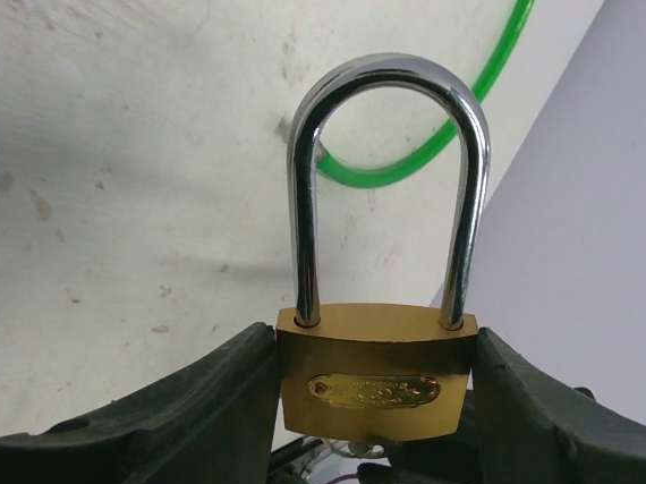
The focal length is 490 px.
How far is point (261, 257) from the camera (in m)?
0.290
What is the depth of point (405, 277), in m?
0.552
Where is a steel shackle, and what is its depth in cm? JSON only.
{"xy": [411, 73], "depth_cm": 10.2}
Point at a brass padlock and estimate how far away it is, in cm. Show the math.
Location: (374, 357)
Opposite edges: (370, 442), (394, 54)
Apparent size = √((394 - 370)² + (442 - 54)²) = 389 px
Real size ≈ 9.8 cm
Distance from the camera = focal length × real size / apparent size = 490 × 9.8 / 389 = 12.3 cm
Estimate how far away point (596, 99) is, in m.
0.714
